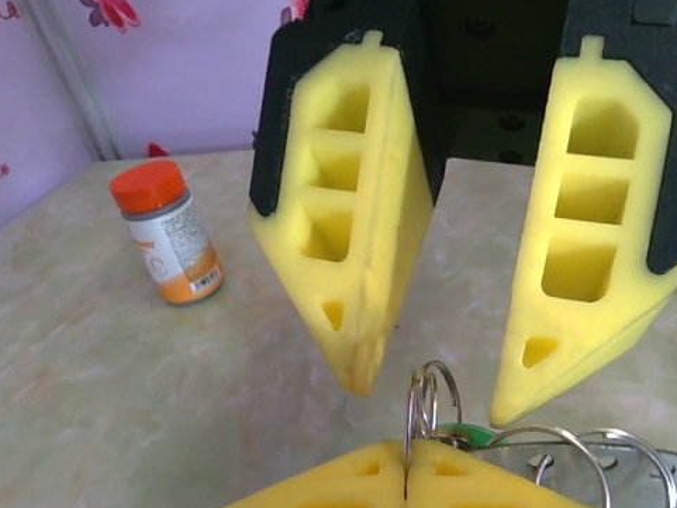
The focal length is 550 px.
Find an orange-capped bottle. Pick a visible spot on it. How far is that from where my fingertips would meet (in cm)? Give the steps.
Where the fingertips would meet: at (406, 435), depth ≈ 9.5 cm
Orange-capped bottle: at (168, 232), depth ≈ 41.6 cm
Ahead = object depth - fingertip depth = 41.6 - 9.5 = 32.1 cm
Right of the fingertips ≈ -17.6 cm
Down from the fingertips ≈ -5.2 cm
Distance = √(ahead² + right² + down²) = √(32.1² + (-17.6)² + (-5.2)²) = 37.0 cm
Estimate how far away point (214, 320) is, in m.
0.434
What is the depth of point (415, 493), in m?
0.072
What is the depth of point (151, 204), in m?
0.404
